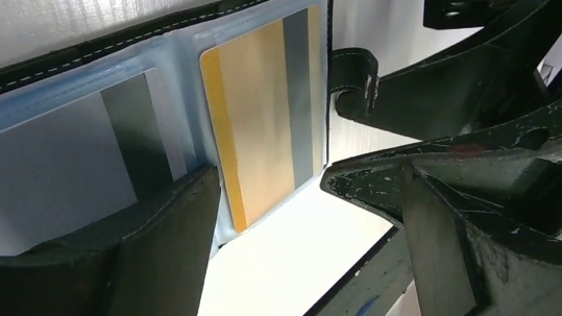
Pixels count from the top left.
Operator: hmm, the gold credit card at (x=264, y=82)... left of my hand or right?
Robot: left
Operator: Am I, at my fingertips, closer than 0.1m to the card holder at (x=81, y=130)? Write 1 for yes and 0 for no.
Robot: 1
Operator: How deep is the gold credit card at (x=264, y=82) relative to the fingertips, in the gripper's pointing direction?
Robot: approx. 24mm
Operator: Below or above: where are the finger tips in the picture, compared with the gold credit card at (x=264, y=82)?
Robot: below
